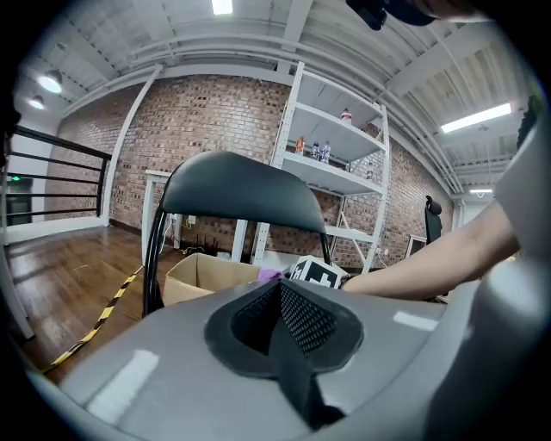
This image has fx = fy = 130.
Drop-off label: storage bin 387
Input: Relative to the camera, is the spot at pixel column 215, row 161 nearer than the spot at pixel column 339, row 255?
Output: Yes.
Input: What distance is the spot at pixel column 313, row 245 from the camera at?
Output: 153.5 cm.
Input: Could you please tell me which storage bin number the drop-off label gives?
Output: The drop-off label gives storage bin 387.
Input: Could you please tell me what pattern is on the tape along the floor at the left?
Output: Black and yellow diagonal stripes
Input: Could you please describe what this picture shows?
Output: A wide-angle view of an indoor room shows a dark folding chair, an open cardboard box, a white shelving unit with a few bottles, and a person's arm reaching in from the right.
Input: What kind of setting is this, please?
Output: It is an indoor room with exposed brick walls, a wooden floor and a white beamed ceiling.
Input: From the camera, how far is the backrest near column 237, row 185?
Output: 29.5 cm.
